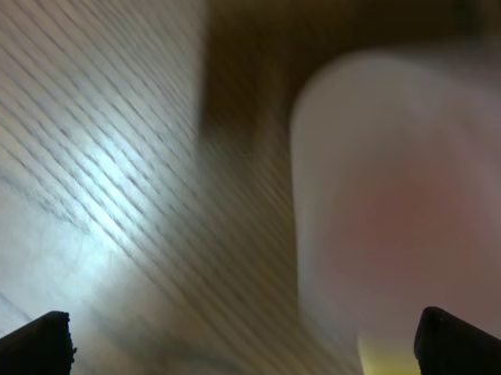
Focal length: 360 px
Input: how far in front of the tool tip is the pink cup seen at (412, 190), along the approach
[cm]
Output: 8.4 cm.
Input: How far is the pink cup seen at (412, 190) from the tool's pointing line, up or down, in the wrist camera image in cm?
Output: Up 0.2 cm.
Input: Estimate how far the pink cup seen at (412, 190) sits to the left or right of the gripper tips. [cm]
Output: Right 8.3 cm.
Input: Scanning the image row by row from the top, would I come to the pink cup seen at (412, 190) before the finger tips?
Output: Yes.
